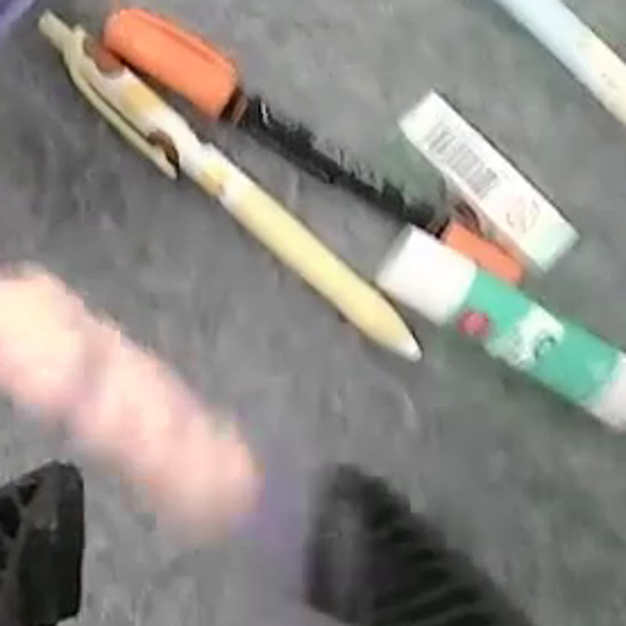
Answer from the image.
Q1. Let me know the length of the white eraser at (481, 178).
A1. approx. 2.3 inches

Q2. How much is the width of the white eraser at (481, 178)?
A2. approx. 0.7 inches

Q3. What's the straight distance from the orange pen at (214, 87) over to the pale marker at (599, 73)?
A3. approx. 4.6 inches

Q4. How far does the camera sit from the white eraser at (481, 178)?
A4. approx. 11.5 inches

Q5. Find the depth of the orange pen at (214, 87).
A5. approx. 11.6 inches

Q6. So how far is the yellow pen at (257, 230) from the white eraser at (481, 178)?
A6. approx. 2.6 inches

